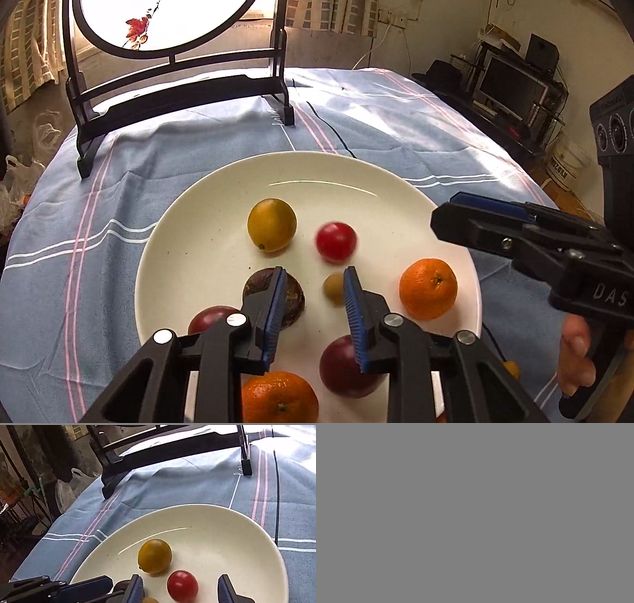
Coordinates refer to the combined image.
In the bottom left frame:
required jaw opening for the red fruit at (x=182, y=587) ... 1.3 inches.
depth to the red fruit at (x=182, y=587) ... 7.5 inches.
